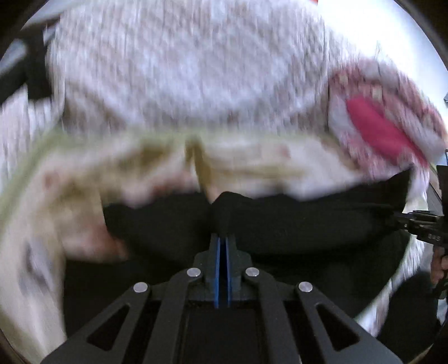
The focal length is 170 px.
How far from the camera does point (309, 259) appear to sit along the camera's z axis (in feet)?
0.439

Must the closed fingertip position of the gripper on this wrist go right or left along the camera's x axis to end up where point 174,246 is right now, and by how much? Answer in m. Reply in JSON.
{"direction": "left", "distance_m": 0.037}

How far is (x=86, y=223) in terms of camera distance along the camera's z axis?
0.171 meters

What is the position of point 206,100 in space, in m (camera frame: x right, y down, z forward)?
(-0.039, -0.230, 0.386)

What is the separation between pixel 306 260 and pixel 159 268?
0.128 metres

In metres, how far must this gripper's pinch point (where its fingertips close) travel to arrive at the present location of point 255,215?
0.035

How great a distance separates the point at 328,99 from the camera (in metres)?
0.460

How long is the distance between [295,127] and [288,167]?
0.958 ft

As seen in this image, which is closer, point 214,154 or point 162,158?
point 162,158

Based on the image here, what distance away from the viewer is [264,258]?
0.409ft

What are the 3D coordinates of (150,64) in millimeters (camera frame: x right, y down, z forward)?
(-171, -308, 305)

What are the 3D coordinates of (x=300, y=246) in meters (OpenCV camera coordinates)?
(0.068, 0.047, 0.131)

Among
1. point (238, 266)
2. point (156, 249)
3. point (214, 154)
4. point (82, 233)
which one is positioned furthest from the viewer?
point (214, 154)

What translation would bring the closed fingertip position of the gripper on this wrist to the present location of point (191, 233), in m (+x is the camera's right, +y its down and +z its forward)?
(-0.024, -0.002, 0.002)

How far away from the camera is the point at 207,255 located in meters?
0.084

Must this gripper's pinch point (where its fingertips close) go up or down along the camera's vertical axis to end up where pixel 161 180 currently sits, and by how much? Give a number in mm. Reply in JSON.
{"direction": "up", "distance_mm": 53}

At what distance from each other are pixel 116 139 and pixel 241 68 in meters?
0.350

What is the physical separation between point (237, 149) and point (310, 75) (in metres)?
0.381

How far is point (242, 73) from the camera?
370mm

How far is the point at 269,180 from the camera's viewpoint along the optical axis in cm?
29.7

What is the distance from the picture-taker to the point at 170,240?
0.129m

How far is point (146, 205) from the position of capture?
0.155 metres

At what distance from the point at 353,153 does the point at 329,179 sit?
220 millimetres

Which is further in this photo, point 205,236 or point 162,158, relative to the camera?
point 162,158

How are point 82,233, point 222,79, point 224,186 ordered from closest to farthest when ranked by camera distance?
1. point 82,233
2. point 224,186
3. point 222,79

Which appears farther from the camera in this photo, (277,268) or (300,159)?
(300,159)

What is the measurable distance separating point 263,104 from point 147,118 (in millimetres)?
313
